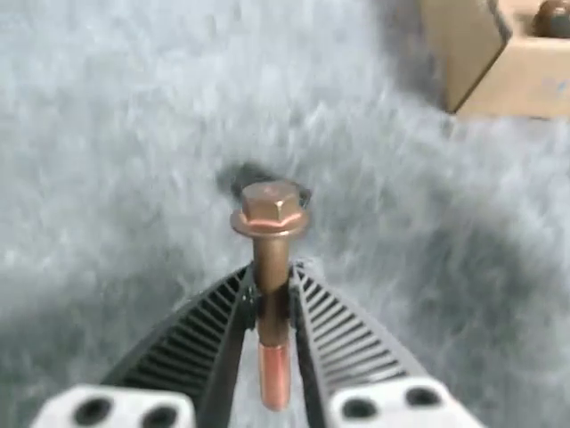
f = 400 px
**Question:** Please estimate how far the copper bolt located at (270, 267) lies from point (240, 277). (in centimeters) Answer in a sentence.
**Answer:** It's about 1.5 centimetres.

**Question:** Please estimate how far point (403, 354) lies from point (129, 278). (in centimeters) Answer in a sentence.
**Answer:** It's about 12.5 centimetres.

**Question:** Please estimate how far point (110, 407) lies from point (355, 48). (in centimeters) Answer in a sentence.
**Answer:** It's about 23.4 centimetres.

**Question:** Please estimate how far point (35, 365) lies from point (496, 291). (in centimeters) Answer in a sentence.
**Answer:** It's about 19.6 centimetres.

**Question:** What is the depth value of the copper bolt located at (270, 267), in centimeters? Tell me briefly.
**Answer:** Roughly 11.4 centimetres.

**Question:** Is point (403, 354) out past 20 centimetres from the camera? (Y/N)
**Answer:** N

